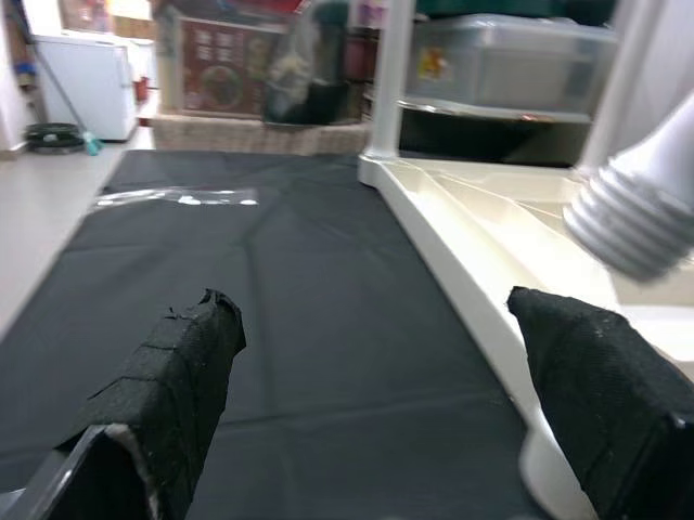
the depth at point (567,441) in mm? 81 millimetres.
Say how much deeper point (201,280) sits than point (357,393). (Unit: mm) 96 millimetres.
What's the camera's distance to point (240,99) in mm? 1010 millimetres.
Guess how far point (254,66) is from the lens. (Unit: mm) 988 millimetres.
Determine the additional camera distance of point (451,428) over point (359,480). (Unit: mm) 33 millimetres.
